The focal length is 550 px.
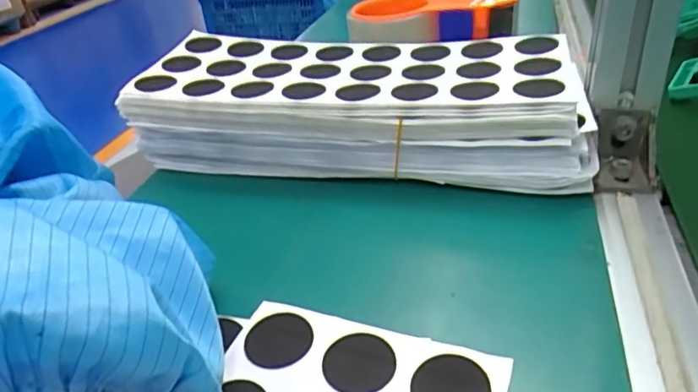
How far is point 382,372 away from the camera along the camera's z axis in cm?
22.1

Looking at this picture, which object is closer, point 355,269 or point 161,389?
point 161,389

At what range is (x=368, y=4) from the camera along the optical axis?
564 millimetres

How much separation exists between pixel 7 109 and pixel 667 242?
35.1cm

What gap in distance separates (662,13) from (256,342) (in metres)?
0.314

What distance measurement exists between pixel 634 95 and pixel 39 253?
354mm

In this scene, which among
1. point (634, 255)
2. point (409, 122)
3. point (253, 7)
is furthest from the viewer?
point (253, 7)

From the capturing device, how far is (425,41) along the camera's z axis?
1.446 ft

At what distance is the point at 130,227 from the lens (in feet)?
0.737

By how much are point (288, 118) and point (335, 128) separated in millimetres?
32

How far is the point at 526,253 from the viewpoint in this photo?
0.325 metres

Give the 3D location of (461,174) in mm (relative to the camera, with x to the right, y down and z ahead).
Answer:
(71, -14, 348)

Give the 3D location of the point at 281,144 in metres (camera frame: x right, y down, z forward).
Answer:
(-0.045, -0.034, 0.372)

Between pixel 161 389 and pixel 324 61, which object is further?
pixel 324 61

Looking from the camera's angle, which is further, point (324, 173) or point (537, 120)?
point (324, 173)

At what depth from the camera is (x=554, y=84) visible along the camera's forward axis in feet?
1.095

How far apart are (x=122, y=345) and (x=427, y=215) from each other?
0.223 m

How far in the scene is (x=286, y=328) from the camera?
246mm

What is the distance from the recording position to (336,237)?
14.84 inches

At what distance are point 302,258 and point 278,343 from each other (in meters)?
0.158

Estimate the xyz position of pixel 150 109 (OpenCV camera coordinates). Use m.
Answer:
(-0.136, -0.060, 0.381)

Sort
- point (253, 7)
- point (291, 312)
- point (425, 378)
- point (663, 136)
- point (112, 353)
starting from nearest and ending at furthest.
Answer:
point (112, 353), point (425, 378), point (291, 312), point (663, 136), point (253, 7)

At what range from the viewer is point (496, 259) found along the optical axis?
0.336 m
